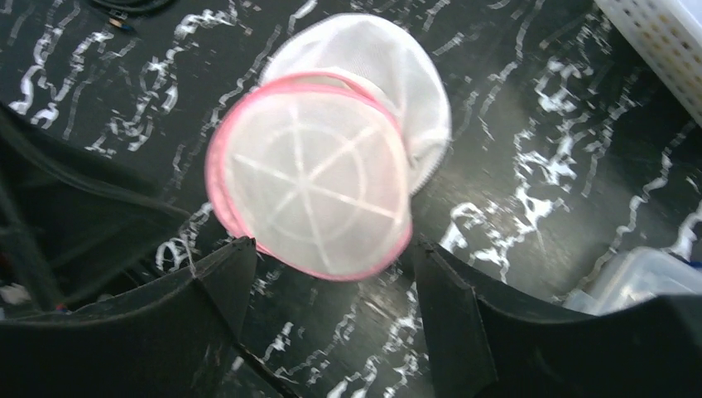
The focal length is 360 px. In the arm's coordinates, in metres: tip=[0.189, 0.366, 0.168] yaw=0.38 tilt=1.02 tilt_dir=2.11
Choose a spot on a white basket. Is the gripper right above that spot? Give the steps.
White basket: at (659, 24)
Going straight down, the gripper lands at: (376, 245)
Gap right in the picture ≈ 0.179 m
Gap up in the picture ≈ 0.133 m
Picture right, in the arm's axes = (cos(yaw), sin(yaw)) = (cos(0.38), sin(0.38)) = (0.929, 0.371)
Picture up, in the arm's axes = (-sin(yaw), cos(yaw)) = (-0.371, 0.929)
Move = gap right * picture right + gap up * picture up = 0.179 * (0.929, 0.371) + 0.133 * (-0.371, 0.929) = (0.117, 0.190) m
New position = tip + move = (0.189, 0.366) + (0.117, 0.190) = (0.306, 0.556) m
Distance to move = sqrt(0.117^2 + 0.190^2) = 0.223 m
Lined up (within 0.02 m)? 0.223 >= 0.02, so no
